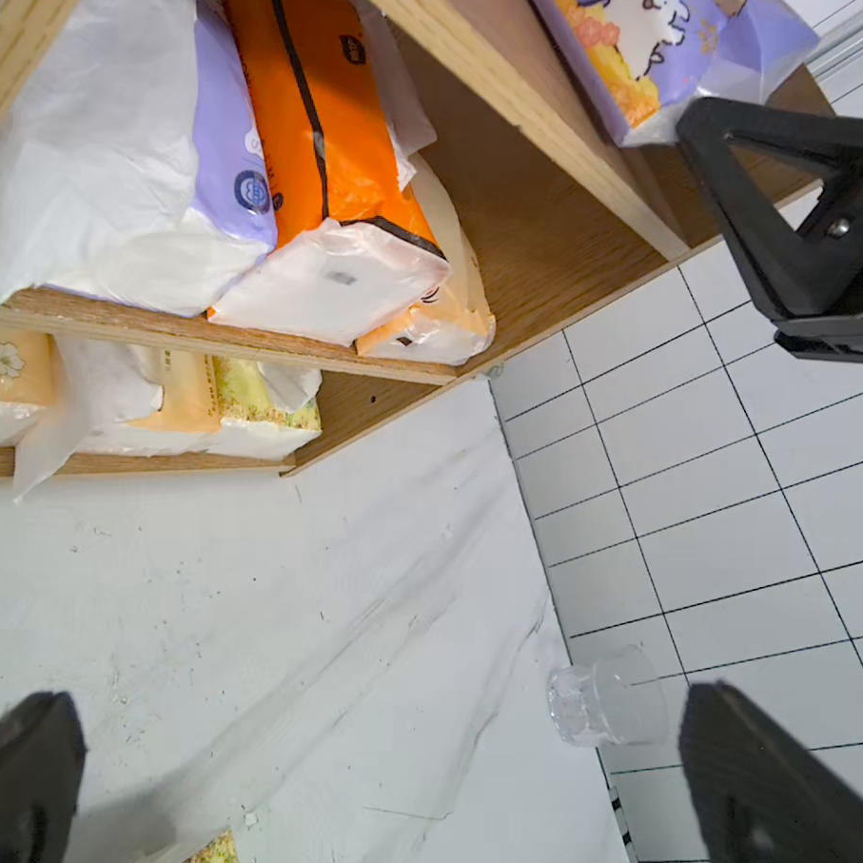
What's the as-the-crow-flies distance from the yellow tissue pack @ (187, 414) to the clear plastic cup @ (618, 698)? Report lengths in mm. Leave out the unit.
556
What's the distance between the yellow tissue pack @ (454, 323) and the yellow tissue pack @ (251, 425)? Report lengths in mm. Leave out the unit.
149
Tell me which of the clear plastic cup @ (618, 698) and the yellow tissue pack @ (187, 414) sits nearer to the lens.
yellow tissue pack
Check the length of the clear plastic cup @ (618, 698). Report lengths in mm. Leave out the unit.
120
